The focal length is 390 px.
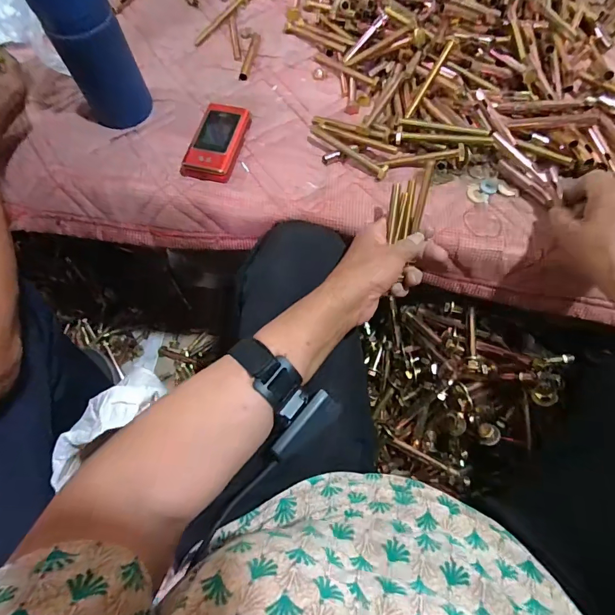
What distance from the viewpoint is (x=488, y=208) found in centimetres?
44.3

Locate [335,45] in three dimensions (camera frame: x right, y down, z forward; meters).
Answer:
(0.039, -0.364, 0.549)

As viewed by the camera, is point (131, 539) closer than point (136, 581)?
No

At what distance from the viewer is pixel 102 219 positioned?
1.635 feet

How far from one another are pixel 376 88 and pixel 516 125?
0.583 feet

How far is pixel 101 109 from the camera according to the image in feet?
1.632

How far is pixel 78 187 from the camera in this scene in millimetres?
489

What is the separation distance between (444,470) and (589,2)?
65.8 centimetres

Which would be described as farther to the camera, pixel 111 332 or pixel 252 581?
pixel 111 332

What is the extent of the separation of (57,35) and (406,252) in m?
0.428

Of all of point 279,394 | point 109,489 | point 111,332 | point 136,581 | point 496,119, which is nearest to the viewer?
point 136,581

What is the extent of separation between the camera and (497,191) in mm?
451

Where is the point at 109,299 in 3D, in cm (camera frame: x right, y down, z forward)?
(-45.4, -1.8, 90.5)

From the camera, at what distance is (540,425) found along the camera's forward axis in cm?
51.8

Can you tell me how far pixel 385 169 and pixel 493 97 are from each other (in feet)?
0.528

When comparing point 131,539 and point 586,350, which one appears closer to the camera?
point 131,539

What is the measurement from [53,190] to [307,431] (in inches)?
17.04

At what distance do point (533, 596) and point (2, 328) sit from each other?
479 mm

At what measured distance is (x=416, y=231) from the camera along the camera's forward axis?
1.350 feet

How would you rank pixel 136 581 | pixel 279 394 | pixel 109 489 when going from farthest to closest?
pixel 279 394 > pixel 109 489 > pixel 136 581

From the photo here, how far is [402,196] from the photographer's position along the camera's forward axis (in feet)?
1.322

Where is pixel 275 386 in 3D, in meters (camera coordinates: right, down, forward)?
(-0.026, 0.065, 0.325)

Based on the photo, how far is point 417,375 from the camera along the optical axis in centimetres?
52.3
